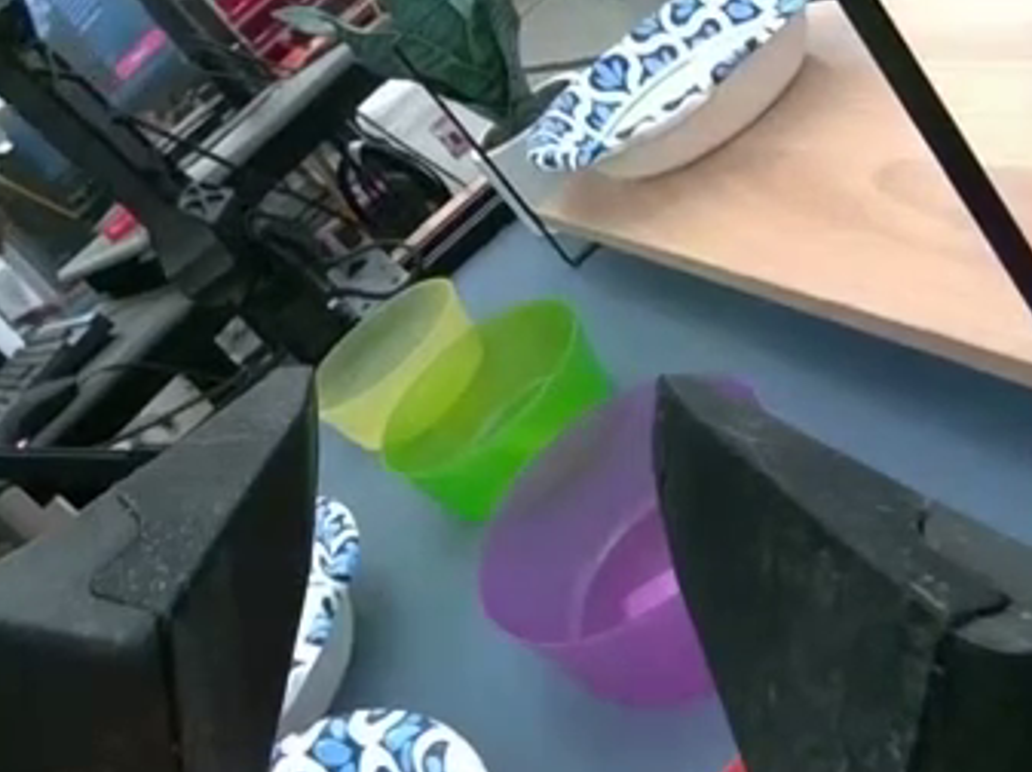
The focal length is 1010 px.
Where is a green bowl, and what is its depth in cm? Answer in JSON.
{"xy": [485, 396], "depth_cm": 52.3}
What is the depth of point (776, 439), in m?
0.087
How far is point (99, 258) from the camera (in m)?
1.247
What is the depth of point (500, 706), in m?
0.353
